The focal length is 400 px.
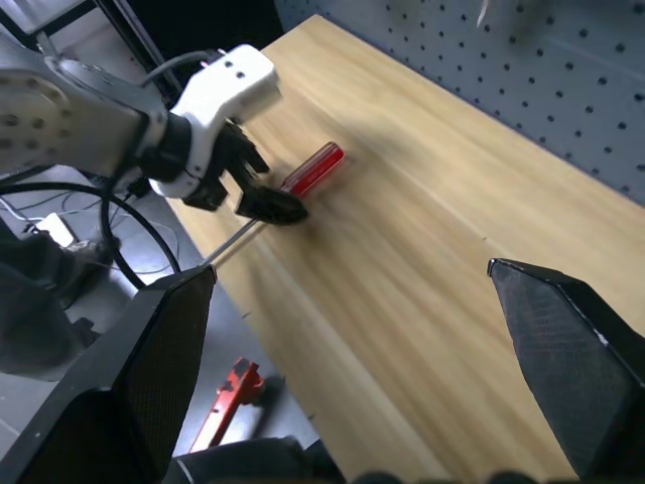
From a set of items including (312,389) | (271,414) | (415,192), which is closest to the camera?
(312,389)

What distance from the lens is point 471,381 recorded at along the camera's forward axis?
0.266 metres

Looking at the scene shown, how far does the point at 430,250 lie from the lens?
1.041 feet

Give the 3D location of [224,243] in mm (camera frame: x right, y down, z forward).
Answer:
(-87, 1, 374)

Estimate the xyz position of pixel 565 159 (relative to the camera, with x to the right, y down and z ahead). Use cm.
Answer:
(20.7, -6.8, 32.7)

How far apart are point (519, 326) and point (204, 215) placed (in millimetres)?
354

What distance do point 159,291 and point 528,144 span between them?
1.164ft

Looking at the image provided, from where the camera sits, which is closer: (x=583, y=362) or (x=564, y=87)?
(x=583, y=362)

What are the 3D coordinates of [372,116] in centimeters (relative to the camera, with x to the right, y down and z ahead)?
(5.7, -13.0, 41.1)

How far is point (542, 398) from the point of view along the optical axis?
8.2 centimetres

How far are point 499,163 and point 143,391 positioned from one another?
346mm

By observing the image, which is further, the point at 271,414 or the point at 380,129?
the point at 271,414

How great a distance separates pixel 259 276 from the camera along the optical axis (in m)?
0.350

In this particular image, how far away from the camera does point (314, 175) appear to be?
0.376m

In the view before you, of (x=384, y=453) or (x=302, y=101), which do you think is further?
(x=302, y=101)

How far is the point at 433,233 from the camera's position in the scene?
0.325m

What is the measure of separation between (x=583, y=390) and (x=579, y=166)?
0.312 meters

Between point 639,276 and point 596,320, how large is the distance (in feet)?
0.879

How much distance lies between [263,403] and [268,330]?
0.736 meters

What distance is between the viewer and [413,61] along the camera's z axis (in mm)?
419

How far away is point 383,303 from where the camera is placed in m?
0.307

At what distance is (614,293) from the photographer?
0.270 meters

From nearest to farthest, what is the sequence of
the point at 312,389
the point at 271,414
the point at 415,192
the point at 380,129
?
the point at 312,389, the point at 415,192, the point at 380,129, the point at 271,414
